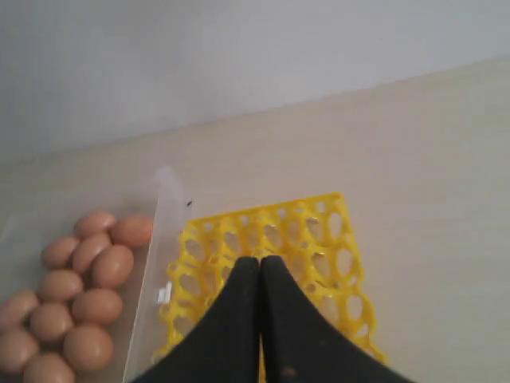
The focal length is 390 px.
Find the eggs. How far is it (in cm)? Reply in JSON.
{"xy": [96, 306], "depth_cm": 41.5}
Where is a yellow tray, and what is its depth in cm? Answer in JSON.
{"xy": [327, 232], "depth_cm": 41.9}
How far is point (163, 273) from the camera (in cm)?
46.2
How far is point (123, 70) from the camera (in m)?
0.609
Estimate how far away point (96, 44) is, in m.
0.577
